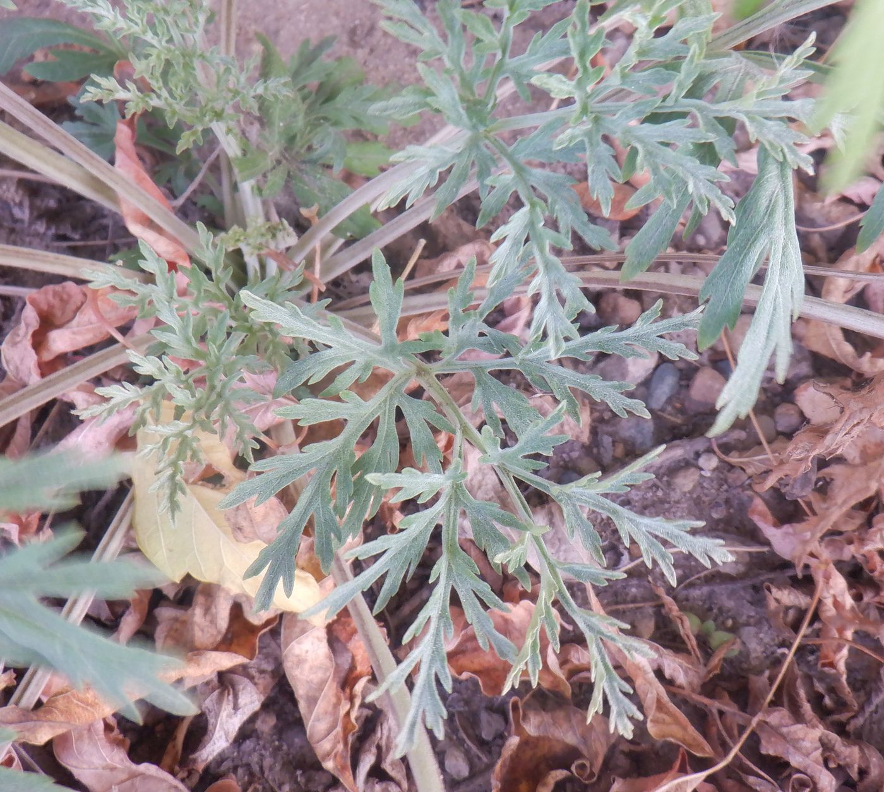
What width must the gripper clear to close on the silvery foliage seen at (452, 475)? Answer in centimetres.
8 centimeters
Roughly how long would you say the brown dried leaf seen at (148, 187) is? Answer in centimetres.
4 centimeters
How wide do my fingers need to spread to hold the brown dried leaf seen at (148, 187)? Answer in centimetres.
1 centimeter
Give me the range from the camera to the silvery foliage seen at (452, 475). Answer in centimetres.
16 centimeters
Work out how far the brown dried leaf seen at (148, 187) is from the camera's viewpoint. Answer in centimetres.
22 centimeters
depth of the green leaf seen at (777, 289)
Answer in centimetres.
15 centimeters
